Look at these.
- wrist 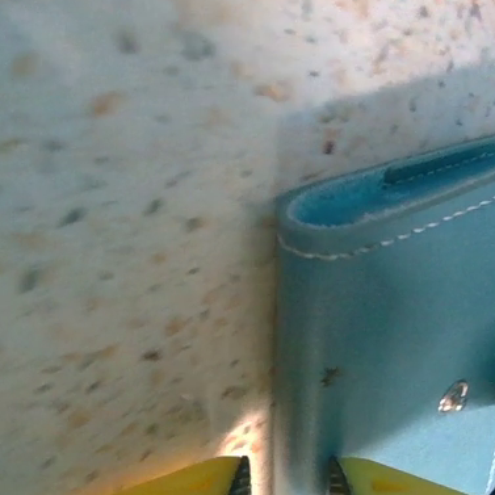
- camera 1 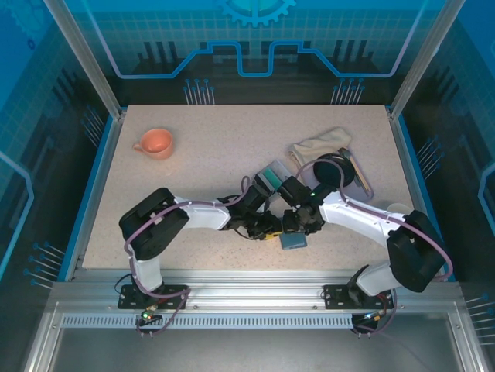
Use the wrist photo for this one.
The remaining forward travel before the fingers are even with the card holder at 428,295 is 9 millimetres.
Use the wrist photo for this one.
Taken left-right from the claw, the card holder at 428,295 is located 23 millimetres to the right.
